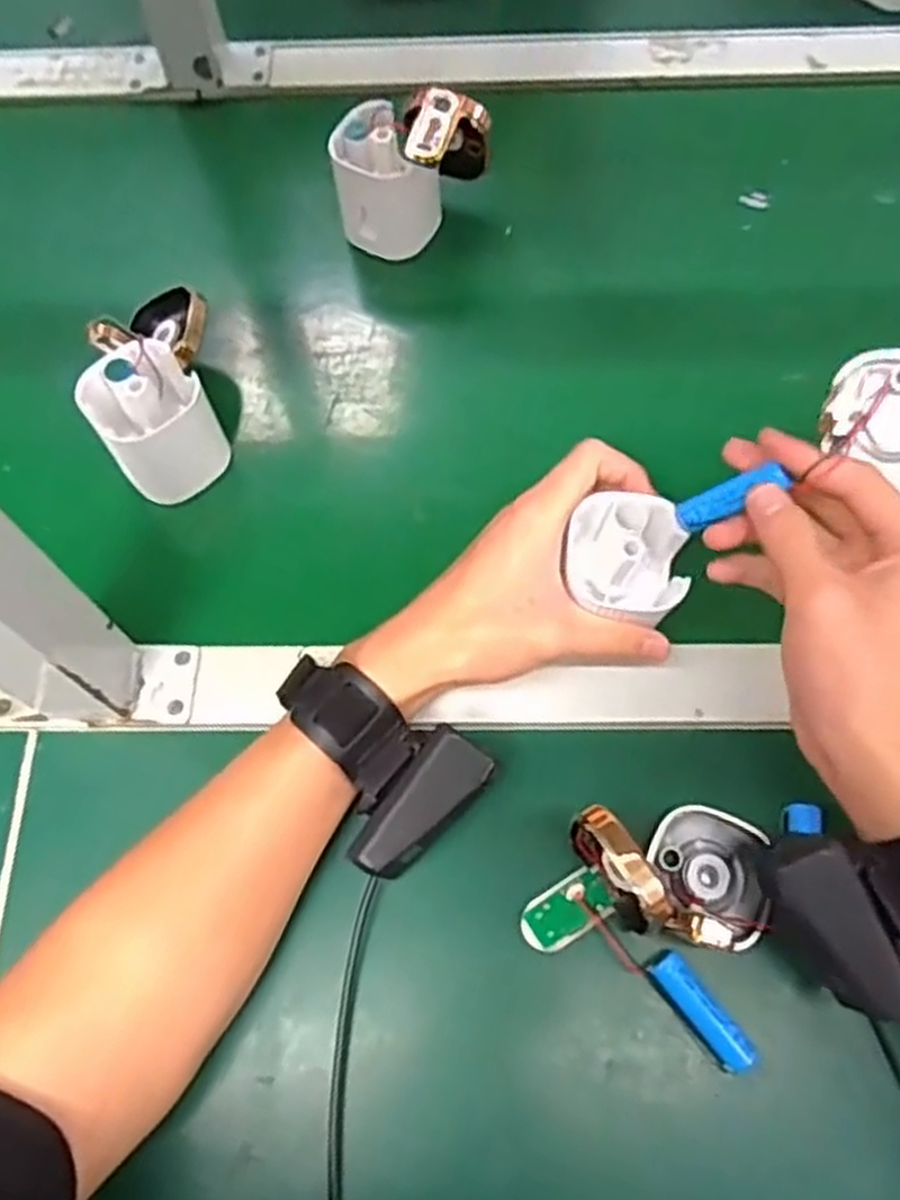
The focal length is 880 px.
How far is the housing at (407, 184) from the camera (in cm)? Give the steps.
Opposite edges: (416, 91), (416, 255)
Actual size ~ 9.7 cm
Size in the image = 255 - 91 = 164 px
Distance from the camera = focal length * actual size / size in the image = 880 * 9.7 / 164 = 52.0 cm
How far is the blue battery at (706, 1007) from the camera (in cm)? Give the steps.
Opposite edges: (654, 956), (749, 1071)
Actual size ~ 6.1 cm
Size in the image = sqrt((749 - 654)**2 + (1071 - 956)**2) = 149 px
Distance from the camera = focal length * actual size / size in the image = 880 * 6.1 / 149 = 36.0 cm
